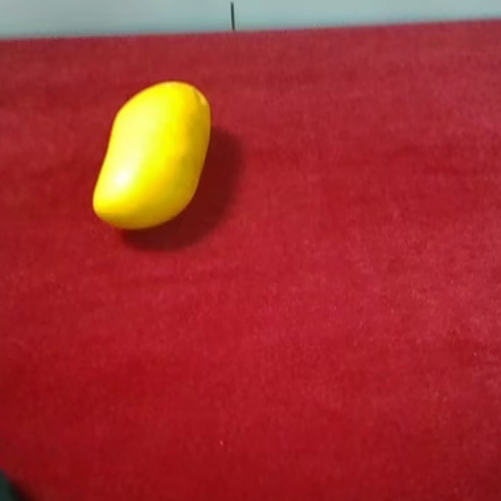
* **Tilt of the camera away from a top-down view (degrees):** 42
